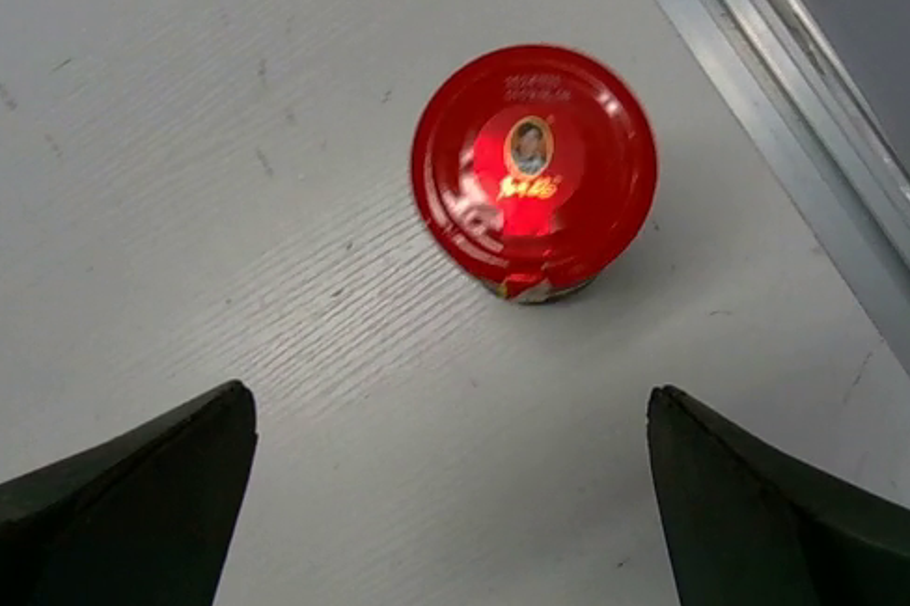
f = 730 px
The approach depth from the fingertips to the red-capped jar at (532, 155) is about 2.8 in.
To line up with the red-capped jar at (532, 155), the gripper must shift right.
